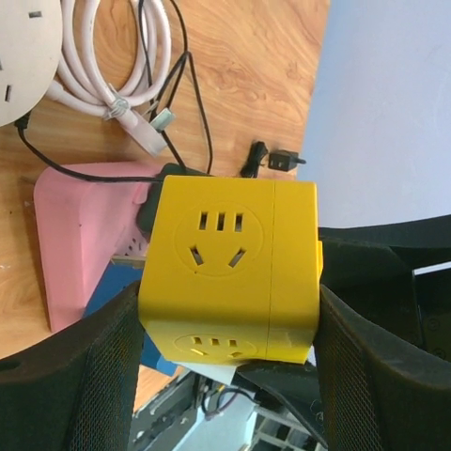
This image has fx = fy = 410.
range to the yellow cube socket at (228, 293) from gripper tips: 2.2 cm
